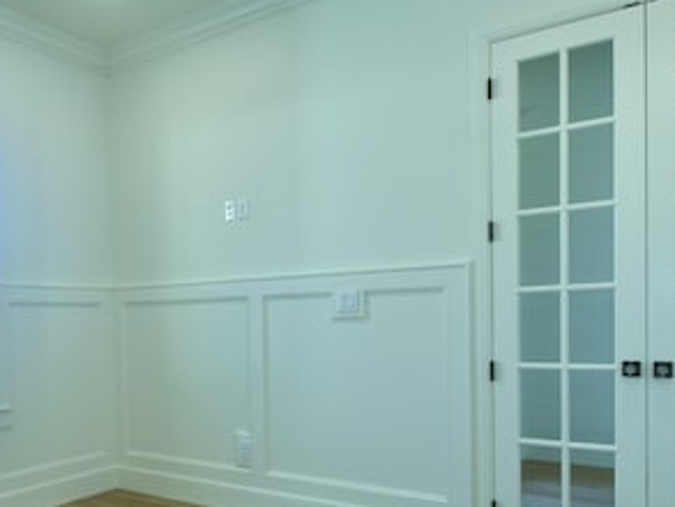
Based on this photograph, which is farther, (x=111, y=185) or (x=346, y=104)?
(x=111, y=185)

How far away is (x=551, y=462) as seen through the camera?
2.92 m

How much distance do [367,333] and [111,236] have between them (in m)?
2.02

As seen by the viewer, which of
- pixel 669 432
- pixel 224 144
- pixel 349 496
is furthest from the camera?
pixel 224 144

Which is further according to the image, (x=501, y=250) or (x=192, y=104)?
(x=192, y=104)

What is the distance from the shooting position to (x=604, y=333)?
2918 mm

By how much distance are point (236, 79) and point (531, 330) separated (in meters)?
2.20

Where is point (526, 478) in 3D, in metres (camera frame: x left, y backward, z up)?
(-0.84, -2.94, -1.05)

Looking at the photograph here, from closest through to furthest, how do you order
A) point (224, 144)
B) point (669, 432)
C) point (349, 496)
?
point (669, 432)
point (349, 496)
point (224, 144)

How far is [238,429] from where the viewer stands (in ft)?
11.9

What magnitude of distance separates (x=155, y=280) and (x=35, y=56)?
5.20ft

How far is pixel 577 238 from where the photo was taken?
2.99 m

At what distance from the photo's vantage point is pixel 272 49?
3.72 metres

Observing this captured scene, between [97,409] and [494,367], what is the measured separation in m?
2.56

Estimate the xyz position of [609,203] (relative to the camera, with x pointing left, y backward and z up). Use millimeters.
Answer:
(-1108, -2928, 182)

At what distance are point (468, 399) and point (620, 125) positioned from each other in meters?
1.33

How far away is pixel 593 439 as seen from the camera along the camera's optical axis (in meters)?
2.88

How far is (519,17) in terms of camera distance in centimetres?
316

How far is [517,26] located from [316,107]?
102cm

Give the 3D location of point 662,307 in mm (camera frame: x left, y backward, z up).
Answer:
(-1282, -2800, -246)

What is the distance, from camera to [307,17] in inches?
143

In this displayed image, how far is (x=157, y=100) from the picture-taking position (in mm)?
4086

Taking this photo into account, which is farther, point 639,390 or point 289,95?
point 289,95
